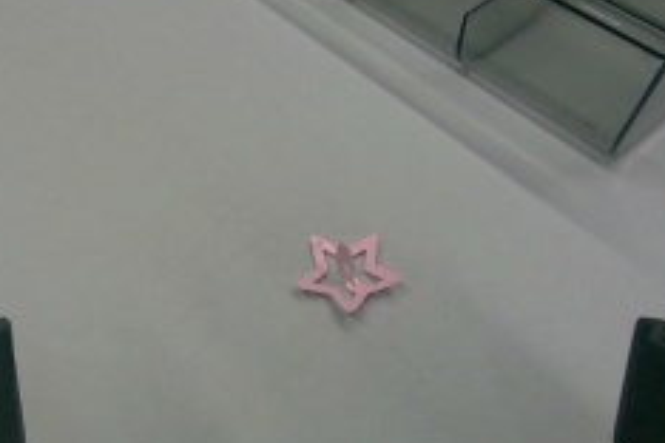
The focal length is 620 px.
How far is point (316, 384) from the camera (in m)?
0.166
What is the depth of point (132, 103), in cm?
22.4
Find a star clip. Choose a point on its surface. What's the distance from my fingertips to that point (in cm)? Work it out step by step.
Where the fingertips would meet: at (312, 336), depth ≈ 11.2 cm
Star clip: at (368, 282), depth ≈ 18.0 cm
Ahead = object depth − fingertip depth = 18.0 − 11.2 = 6.8 cm
Right of the fingertips ≈ 2.2 cm
Down from the fingertips ≈ -1.2 cm
Straight-line distance = √(ahead² + right² + down²) = √(6.8² + 2.2² + (-1.2)²) = 7.2 cm
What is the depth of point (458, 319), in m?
0.173
